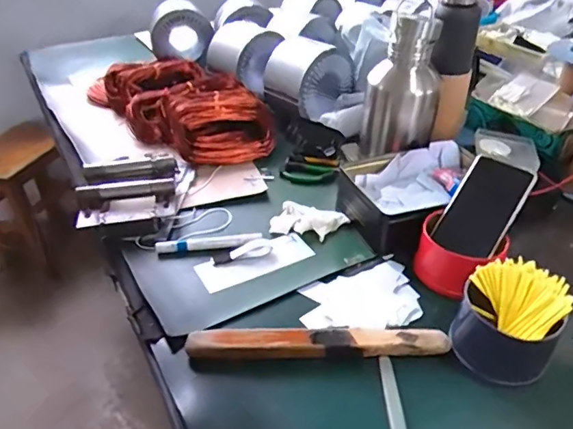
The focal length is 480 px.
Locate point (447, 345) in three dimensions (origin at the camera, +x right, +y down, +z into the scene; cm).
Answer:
(17.5, 14.2, 52.7)

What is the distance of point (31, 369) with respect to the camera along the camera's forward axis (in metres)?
1.568

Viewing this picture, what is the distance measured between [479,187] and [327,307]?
33.0 cm

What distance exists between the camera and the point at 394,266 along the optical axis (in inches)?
25.37

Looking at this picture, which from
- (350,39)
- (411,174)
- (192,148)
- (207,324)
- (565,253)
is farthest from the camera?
(350,39)

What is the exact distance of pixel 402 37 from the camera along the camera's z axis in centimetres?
74.8

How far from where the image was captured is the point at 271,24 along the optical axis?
3.738 ft

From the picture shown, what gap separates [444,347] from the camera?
1.723 feet

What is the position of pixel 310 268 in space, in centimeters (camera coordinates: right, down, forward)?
(3.1, 7.1, 63.3)

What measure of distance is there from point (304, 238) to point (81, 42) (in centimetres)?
110.6

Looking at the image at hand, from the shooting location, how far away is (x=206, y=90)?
3.134ft

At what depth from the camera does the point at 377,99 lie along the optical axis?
0.802 metres

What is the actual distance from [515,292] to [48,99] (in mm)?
1067

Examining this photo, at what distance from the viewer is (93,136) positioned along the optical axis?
1229 millimetres

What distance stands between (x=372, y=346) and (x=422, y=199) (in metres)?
0.280

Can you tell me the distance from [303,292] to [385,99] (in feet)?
1.234

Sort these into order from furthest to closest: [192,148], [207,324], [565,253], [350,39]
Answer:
[350,39]
[192,148]
[565,253]
[207,324]

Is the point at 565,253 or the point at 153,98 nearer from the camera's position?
the point at 565,253

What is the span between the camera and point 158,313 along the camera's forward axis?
0.576 meters

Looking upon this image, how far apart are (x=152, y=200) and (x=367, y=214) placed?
0.317 meters

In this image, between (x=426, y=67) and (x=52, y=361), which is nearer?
(x=426, y=67)

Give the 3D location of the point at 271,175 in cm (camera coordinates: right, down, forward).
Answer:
(-2.5, -6.8, 84.0)
